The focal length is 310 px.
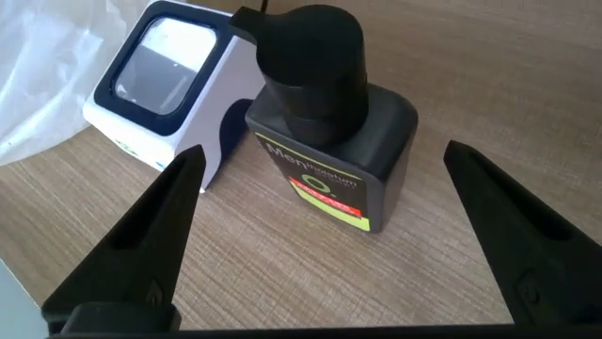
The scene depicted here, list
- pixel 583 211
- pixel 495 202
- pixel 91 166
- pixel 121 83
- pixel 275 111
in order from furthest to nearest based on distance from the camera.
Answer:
pixel 91 166 → pixel 121 83 → pixel 583 211 → pixel 275 111 → pixel 495 202

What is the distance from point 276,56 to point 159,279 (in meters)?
0.07

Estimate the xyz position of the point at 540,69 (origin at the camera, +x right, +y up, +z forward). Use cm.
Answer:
(16.7, 6.9, 21.0)

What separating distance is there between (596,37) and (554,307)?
0.783ft

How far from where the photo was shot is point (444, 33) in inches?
9.42

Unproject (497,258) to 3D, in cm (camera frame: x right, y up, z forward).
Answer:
(5.8, -2.6, 8.9)

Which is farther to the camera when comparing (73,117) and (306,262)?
(73,117)

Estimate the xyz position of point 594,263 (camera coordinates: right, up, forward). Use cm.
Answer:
(6.6, -2.1, 6.7)

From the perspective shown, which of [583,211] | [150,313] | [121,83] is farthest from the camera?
[121,83]

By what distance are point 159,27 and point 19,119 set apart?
0.12 m

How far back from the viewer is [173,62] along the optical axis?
0.20 metres

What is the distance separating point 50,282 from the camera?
22.4cm

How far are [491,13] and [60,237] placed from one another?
0.38 meters

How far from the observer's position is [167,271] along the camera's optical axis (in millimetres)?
86

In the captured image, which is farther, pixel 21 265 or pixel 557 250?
pixel 21 265

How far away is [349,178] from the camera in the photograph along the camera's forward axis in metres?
0.12

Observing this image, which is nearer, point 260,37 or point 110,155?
point 260,37

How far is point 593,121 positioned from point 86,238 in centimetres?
35.9

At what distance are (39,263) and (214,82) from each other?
19.7 cm

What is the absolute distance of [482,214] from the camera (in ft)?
0.31

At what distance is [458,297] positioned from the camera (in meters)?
0.17

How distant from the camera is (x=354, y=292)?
0.18 m

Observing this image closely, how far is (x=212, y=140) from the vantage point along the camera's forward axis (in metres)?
0.21
